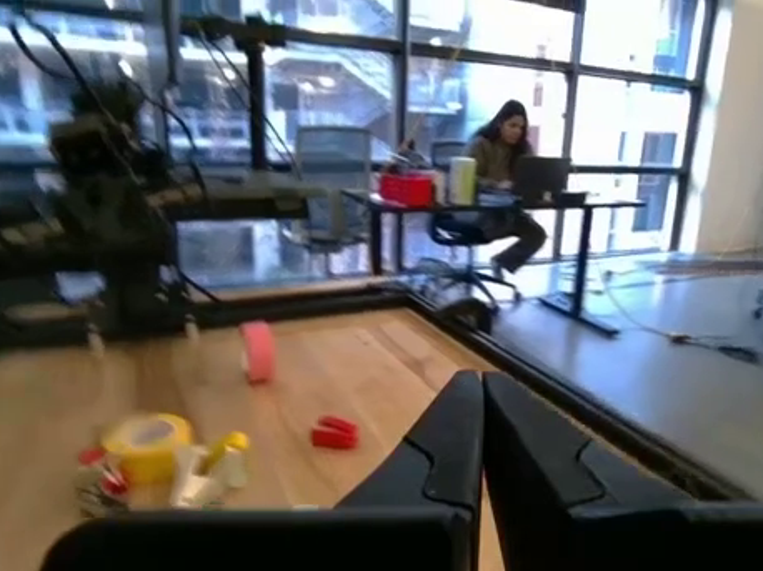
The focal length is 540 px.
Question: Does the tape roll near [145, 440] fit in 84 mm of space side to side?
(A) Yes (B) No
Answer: A

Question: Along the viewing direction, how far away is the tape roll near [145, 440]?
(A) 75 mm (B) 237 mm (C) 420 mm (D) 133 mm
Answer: C

